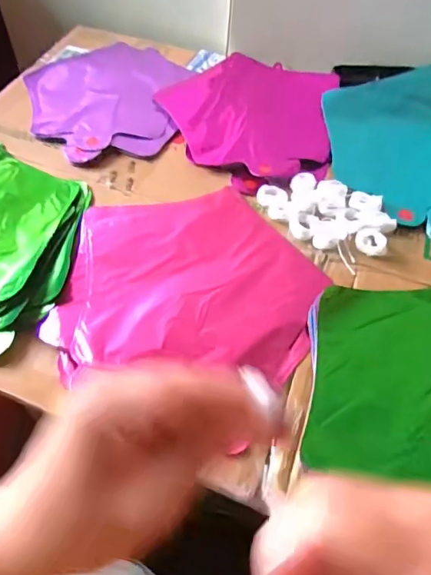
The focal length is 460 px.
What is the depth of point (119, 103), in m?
0.61
